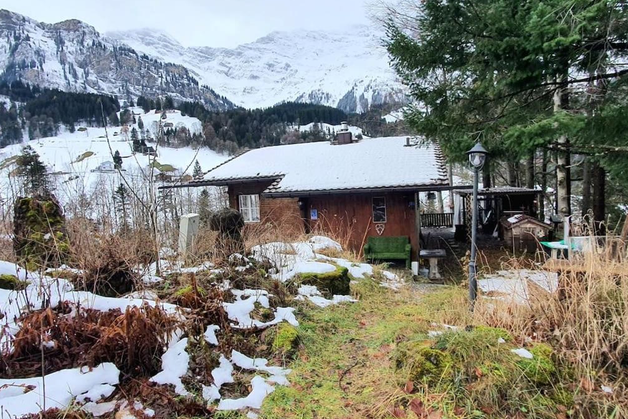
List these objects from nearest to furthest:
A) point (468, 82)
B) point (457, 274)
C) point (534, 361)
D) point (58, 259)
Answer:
point (534, 361) → point (58, 259) → point (468, 82) → point (457, 274)

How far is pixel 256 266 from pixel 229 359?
1801 millimetres

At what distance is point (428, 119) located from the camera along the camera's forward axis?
6.41m

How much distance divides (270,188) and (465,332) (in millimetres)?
8345

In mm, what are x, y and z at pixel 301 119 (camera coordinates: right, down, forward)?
(-1659, -11646, 44106)

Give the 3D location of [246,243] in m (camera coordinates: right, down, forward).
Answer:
(-1.11, 0.55, 5.57)

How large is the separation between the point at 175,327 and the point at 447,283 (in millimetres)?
6539

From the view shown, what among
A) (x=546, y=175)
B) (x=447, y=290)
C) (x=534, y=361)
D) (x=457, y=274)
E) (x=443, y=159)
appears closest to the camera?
(x=534, y=361)

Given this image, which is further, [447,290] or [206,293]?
[447,290]

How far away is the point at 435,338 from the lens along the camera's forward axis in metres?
2.95

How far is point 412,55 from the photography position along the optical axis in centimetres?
635

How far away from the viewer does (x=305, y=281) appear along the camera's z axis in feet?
16.4

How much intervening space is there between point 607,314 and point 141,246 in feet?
15.4

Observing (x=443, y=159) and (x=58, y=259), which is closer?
(x=58, y=259)

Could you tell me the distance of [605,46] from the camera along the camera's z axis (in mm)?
4918

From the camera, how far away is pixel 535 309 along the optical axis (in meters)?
3.12

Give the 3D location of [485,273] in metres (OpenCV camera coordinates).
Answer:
(2.27, 0.85, 4.50)

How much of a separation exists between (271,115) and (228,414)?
46.7 m

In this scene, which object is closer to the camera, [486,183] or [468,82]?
[468,82]

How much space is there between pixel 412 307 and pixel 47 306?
3878 millimetres

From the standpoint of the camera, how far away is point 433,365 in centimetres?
258

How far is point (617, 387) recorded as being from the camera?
2.38 m

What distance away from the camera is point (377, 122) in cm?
1495
